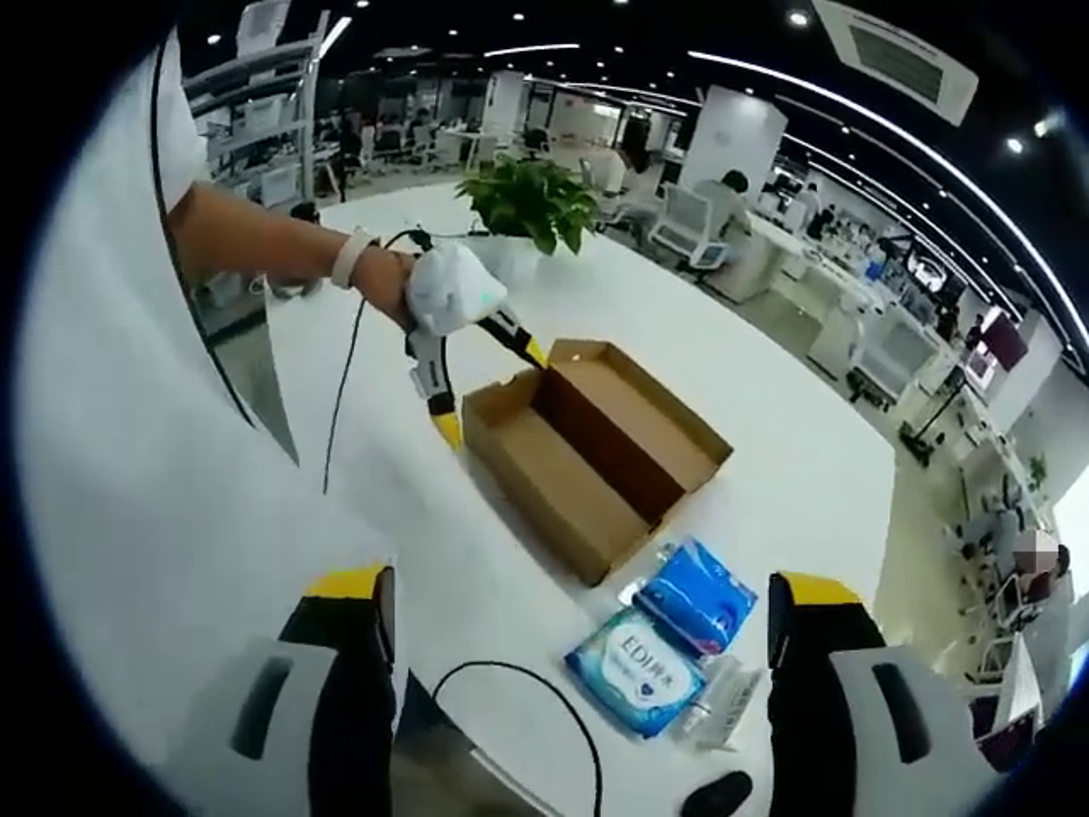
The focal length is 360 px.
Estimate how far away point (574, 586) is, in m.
0.414
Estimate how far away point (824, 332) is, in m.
2.440
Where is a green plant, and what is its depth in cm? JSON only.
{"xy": [523, 199], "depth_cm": 73.0}
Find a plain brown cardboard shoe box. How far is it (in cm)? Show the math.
Location: (591, 446)
Opposite edges: (518, 375), (662, 520)
Apparent span = √((662 − 518)² + (520 − 375)²) = 204 px
Actual span ≈ 30.1 cm
Depth = focal length × actual span ÷ apparent span = 360 × 30.1 ÷ 204 = 53.1 cm
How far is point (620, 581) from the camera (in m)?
0.428
